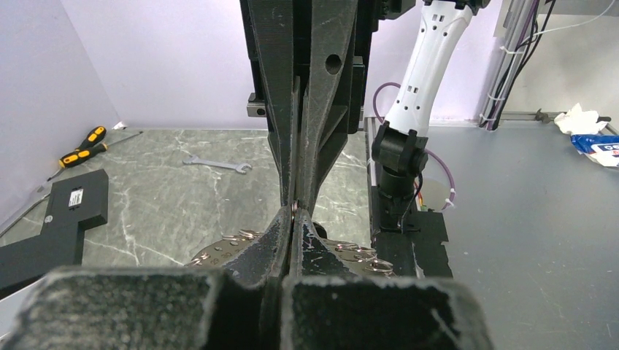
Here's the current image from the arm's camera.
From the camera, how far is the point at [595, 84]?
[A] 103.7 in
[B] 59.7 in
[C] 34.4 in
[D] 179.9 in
C
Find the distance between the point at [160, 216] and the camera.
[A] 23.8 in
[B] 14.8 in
A
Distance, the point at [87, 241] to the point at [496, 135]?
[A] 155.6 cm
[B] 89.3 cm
B
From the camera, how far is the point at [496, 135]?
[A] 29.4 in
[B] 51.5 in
A
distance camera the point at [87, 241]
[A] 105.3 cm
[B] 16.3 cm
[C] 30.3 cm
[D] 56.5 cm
D
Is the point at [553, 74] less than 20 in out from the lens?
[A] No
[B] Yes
A
